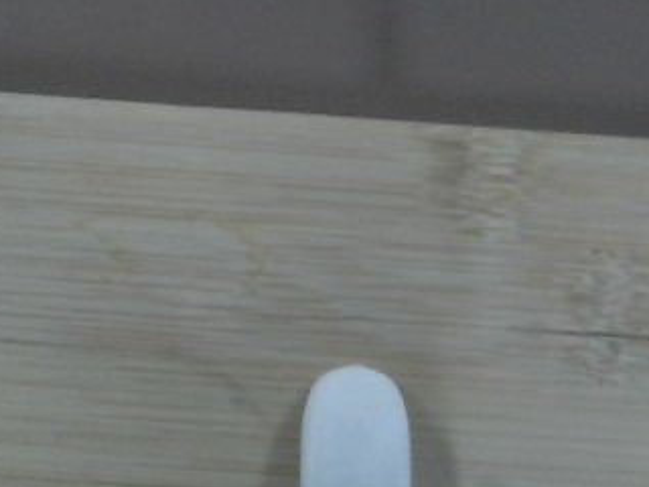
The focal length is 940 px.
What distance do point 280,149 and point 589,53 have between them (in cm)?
6.2

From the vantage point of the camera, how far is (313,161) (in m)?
0.158

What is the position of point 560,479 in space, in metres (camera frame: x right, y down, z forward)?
(0.039, 0.039, 0.161)

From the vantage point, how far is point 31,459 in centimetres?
15.9

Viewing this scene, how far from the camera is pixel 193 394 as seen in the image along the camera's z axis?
159 millimetres

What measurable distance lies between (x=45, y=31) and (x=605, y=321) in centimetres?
11.2

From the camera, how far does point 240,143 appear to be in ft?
0.517

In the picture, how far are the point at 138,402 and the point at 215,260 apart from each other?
27mm

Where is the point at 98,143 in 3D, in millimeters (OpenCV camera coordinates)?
(-38, -17, 157)

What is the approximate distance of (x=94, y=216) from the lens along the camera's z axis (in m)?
0.157

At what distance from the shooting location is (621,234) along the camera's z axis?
160 millimetres

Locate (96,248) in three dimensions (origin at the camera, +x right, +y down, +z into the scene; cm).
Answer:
(-3.8, 0.1, 15.8)

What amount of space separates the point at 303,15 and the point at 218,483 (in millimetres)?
84

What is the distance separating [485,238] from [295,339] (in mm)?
36

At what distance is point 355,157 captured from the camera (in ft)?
0.519

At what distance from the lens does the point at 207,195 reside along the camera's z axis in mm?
158

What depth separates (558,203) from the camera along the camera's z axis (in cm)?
16.0

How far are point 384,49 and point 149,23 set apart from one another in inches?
1.73
